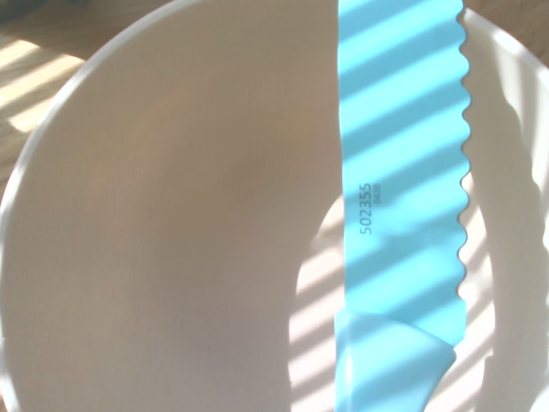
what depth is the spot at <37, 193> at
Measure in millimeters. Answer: Looking through the camera, the spot at <37, 193> is about 182 mm away.
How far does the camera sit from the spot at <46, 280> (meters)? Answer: The depth of the spot at <46, 280> is 0.187 m.
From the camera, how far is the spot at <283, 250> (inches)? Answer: The spot at <283, 250> sits 10.1 in from the camera.
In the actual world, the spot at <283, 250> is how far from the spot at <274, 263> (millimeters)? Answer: As the crow flies, the spot at <283, 250> to the spot at <274, 263> is 7 mm.
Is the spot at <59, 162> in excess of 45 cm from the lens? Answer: no
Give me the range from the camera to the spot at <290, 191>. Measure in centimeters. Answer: Measured from the camera, the spot at <290, 191> is 25.9 cm away.
